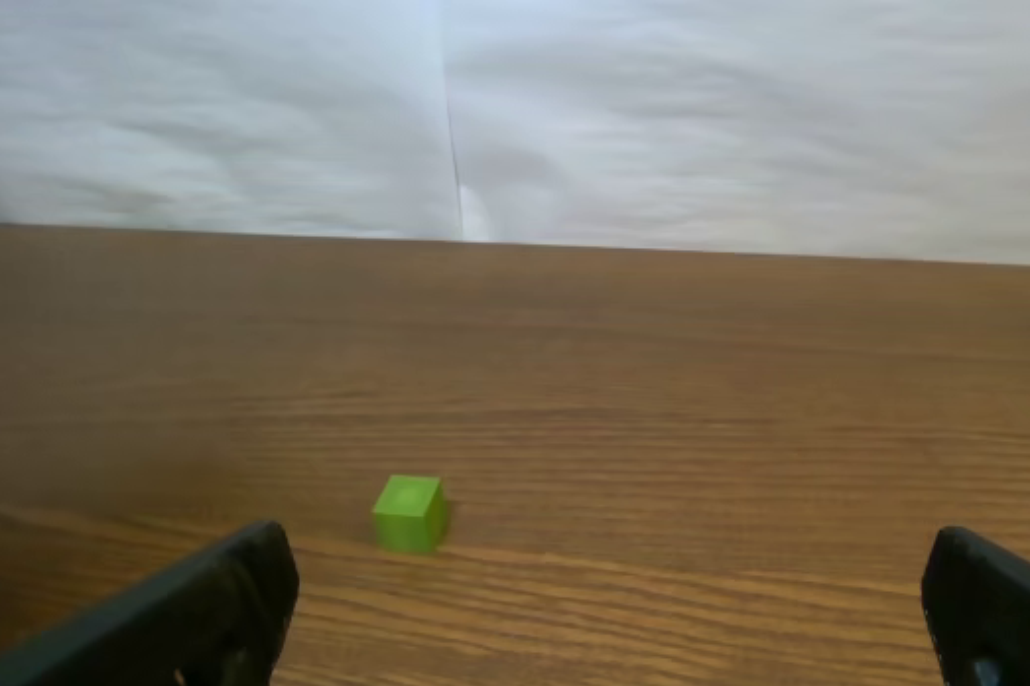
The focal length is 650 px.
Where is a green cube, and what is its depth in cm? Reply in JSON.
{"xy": [408, 511], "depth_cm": 30.4}
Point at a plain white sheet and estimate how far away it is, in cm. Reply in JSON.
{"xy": [186, 115], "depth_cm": 63.1}
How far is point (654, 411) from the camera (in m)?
0.418
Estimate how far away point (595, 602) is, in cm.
29.5
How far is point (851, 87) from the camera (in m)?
0.544
